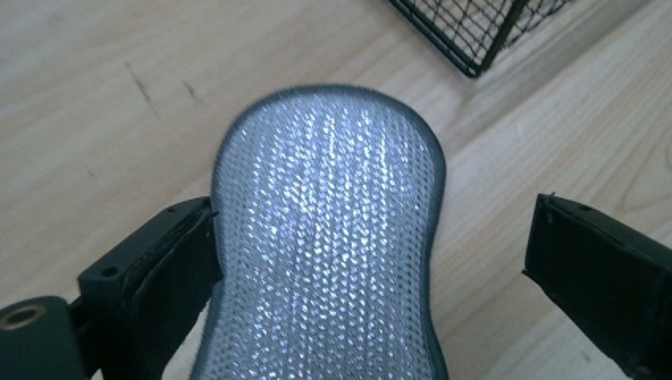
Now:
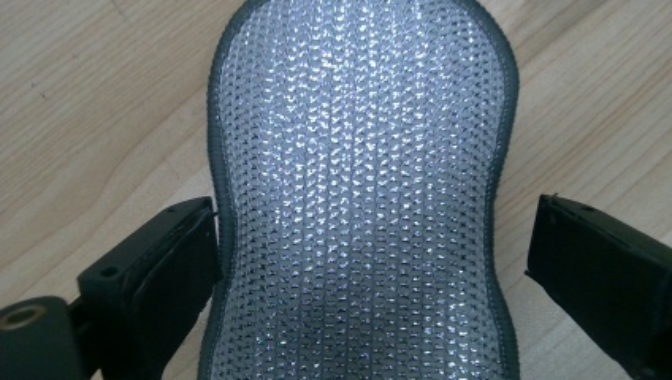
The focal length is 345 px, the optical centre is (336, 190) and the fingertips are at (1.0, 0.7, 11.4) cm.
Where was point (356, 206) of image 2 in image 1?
[317, 261]
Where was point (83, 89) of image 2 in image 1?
[121, 169]
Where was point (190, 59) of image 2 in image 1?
[203, 148]
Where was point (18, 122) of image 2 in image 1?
[70, 193]
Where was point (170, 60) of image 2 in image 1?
[187, 148]
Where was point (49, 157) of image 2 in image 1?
[88, 220]
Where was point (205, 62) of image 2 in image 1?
[212, 150]
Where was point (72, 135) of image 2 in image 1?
[107, 203]
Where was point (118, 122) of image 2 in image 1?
[143, 194]
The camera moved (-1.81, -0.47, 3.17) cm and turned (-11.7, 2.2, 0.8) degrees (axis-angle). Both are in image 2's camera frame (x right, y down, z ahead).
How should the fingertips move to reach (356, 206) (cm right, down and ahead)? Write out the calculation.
In image 1: (317, 261)
Lens distortion: small
Corrected for the turn = (317, 261) rotated by (11.7, -2.2, -0.8) degrees = (305, 190)
Shift in x = 305 - 356 = -51 px
Pixels from centre = 305 - 336 = -31 px
Depth = (focal length * move right - pixels from centre * move ahead) / shift = (345 * (-1.81) - (-31) * 3.17) / (-51) = (-624.45 - (-98.27)) / (-51) = -526.18 / (-51) = 10.3 cm
Right of the camera = (x - centre x) * depth / focal length = (356 - 336) * 10.3 / 345 = 0.6 cm
Down from the camera = (y - centre y) * depth / focal length = (206 - 190) * 10.3 / 345 = 0.5 cm
From the fingertips = (right, down, depth) - fingertips = (0.6, 0.5, 10.3) - (1.0, 0.7, 11.4) = (-0.4, -0.2, -1.1) cm
Is that point where the fingertips would close? yes
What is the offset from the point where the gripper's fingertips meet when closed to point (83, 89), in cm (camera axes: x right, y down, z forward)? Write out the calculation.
In image 1: (121, 169)
Lens distortion: small
Corrected for the turn = (121, 169) rotated by (11.7, -2.2, -0.8) degrees = (94, 98)
Shift in x = 94 - 83 = 11 px
Pixels from centre = 94 - 336 = -242 px
Depth = (focal length * move right - pixels from centre * move ahead) / shift = (345 * (-1.81) - (-242) * 3.17) / 11 = (-624.45 - (-767.14)) / 11 = 142.69 / 11 = 13.0 cm
Right of the camera = (x - centre x) * depth / focal length = (83 - 336) * 13.0 / 345 = -9.5 cm
Down from the camera = (y - centre y) * depth / focal length = (89 - 190) * 13.0 / 345 = -3.8 cm
From the fingertips = (right, down, depth) - fingertips = (-9.5, -3.8, 13.0) - (1.0, 0.7, 11.4) = (-10.5, -4.5, 1.6) cm
Is that point where the fingertips would close? no
